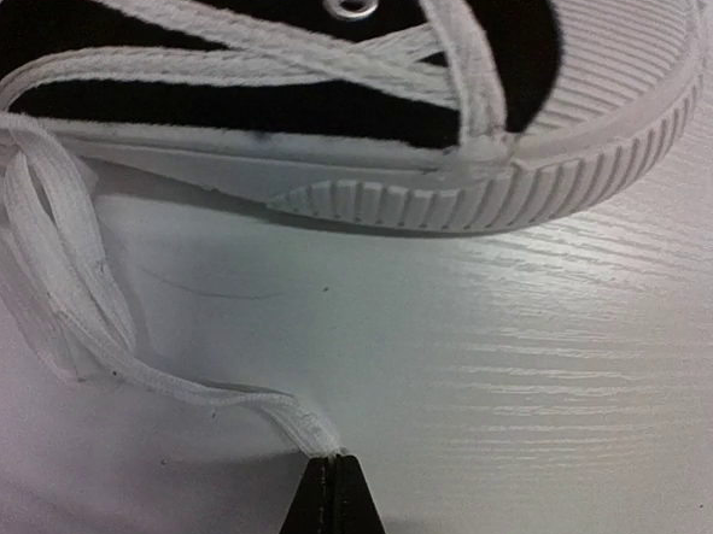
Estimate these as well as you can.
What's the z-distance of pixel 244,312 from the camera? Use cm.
9.9 centimetres

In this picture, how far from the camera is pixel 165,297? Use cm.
10.1 centimetres

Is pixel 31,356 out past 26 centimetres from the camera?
no

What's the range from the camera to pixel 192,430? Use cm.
9.9 centimetres

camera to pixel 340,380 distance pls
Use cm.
9.7 centimetres

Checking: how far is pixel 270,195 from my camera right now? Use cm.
8.0 centimetres

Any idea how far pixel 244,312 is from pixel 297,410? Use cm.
2.8 centimetres

